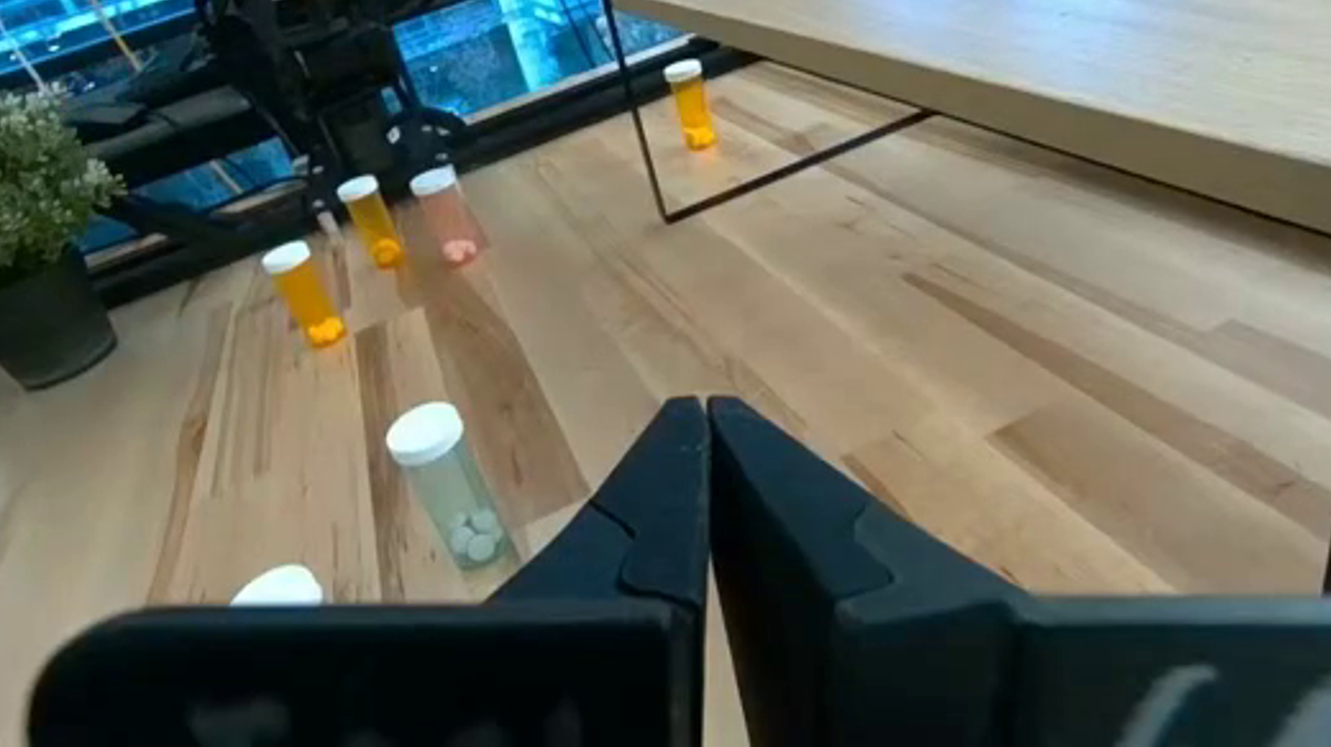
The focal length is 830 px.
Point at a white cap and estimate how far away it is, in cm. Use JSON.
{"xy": [428, 428], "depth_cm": 28.9}
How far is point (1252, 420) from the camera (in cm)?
27.9
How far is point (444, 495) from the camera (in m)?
0.29
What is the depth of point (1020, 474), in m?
0.28
